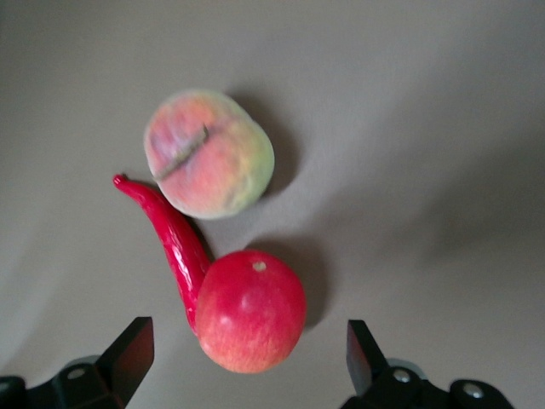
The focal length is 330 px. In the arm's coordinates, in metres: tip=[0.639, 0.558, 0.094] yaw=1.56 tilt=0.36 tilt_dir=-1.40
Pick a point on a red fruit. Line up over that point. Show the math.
Red fruit: pixel (250, 315)
Where the gripper would land: (280, 290)
Gap right in the picture ≈ -0.012 m
Gap up in the picture ≈ -0.010 m
Picture right, in the arm's axes = (cos(yaw), sin(yaw)) = (cos(1.56), sin(1.56)) = (0.011, 1.000)
Picture up, in the arm's axes = (-sin(yaw), cos(yaw)) = (-1.000, 0.011)
Move = gap right × picture right + gap up × picture up = -0.012 × (0.011, 1.000) + (-0.010) × (-1.000, 0.011) = (0.010, -0.012) m
Target = tip + move = (0.639, 0.558) + (0.010, -0.012) = (0.649, 0.546) m
Length of the move = √(0.010² + (-0.012)²) = 0.016 m
Lined up already (within 0.02 m)? 0.016 < 0.02, so yes
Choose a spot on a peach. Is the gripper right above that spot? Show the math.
Peach: pixel (210, 157)
Where the gripper would land: (280, 290)
Gap right in the picture ≈ -0.035 m
Gap up in the picture ≈ 0.083 m
Picture right, in the arm's axes = (cos(yaw), sin(yaw)) = (cos(1.56), sin(1.56)) = (0.011, 1.000)
Picture up, in the arm's axes = (-sin(yaw), cos(yaw)) = (-1.000, 0.011)
Move = gap right × picture right + gap up × picture up = -0.035 × (0.011, 1.000) + 0.083 × (-1.000, 0.011) = (-0.083, -0.034) m
Target = tip + move = (0.639, 0.558) + (-0.083, -0.034) = (0.556, 0.524) m
Length of the move = √((-0.083)² + (-0.034)²) = 0.090 m
Lined up (within 0.02 m)? 0.090 ≥ 0.02, so no
